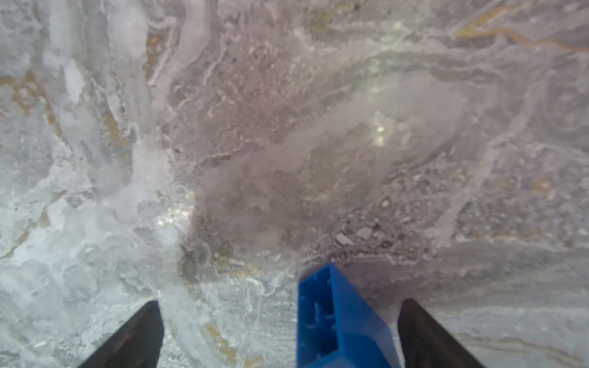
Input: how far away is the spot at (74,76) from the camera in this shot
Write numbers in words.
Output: Seventy-seven millimetres.
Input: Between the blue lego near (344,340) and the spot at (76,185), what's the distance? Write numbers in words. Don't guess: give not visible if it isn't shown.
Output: Ninety-eight millimetres.
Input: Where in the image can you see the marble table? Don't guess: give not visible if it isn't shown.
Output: (53,133)
